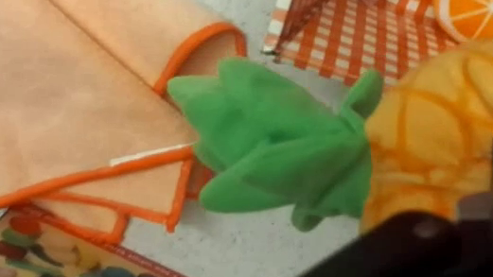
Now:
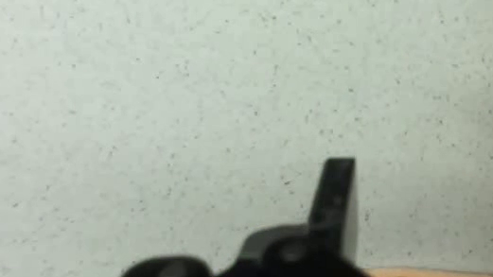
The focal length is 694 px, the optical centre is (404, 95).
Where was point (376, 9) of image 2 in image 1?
out of view
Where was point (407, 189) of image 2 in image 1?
out of view
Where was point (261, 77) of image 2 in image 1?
out of view
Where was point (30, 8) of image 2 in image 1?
out of view
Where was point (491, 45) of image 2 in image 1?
out of view
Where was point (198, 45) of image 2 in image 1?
out of view
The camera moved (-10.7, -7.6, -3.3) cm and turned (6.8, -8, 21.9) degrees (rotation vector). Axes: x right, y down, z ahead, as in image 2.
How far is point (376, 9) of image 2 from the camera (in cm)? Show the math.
Same point in image 1: out of view, so can't triangulate
Depth ≈ 38.0 cm
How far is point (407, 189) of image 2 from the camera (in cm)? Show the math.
Same point in image 1: out of view, so can't triangulate
Depth ≈ 39.8 cm
